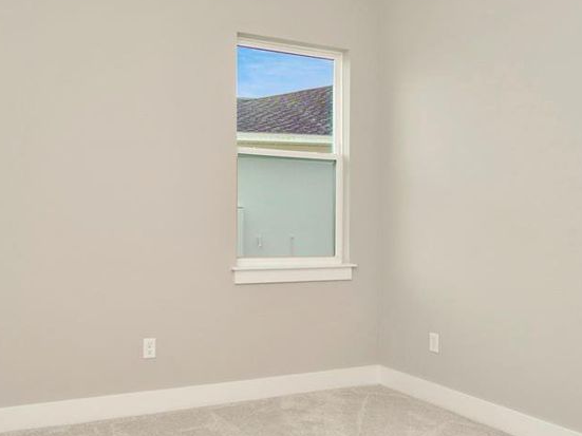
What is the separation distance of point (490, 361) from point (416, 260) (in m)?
0.80

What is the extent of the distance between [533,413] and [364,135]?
2.05 metres

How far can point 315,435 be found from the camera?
282 cm

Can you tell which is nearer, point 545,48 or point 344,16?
point 545,48

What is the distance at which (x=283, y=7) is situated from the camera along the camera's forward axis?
11.8ft

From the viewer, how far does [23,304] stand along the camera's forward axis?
273 cm

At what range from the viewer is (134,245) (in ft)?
9.99

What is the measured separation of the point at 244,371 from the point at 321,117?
1853 millimetres

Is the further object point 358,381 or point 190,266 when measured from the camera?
point 358,381

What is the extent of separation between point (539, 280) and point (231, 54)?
2.21 meters

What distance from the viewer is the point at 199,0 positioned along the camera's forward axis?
3284 millimetres

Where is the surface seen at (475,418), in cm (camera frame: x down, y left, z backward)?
(117, -106, -317)

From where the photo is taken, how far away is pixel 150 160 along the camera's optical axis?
122 inches

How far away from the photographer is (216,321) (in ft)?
10.8

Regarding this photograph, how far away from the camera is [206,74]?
330 centimetres

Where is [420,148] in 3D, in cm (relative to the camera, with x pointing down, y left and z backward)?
(-46, -85, -364)

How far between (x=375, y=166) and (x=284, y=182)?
0.72 metres

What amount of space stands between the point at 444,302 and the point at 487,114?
1.17 meters

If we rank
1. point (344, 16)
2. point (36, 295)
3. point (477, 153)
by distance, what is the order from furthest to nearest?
point (344, 16) > point (477, 153) > point (36, 295)

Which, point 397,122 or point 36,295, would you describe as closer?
point 36,295

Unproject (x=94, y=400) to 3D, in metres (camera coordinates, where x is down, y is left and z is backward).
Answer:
(1.05, 1.13, -2.89)

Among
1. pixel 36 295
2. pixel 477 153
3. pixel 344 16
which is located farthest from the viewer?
pixel 344 16

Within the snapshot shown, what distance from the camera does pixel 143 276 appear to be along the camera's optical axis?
307cm
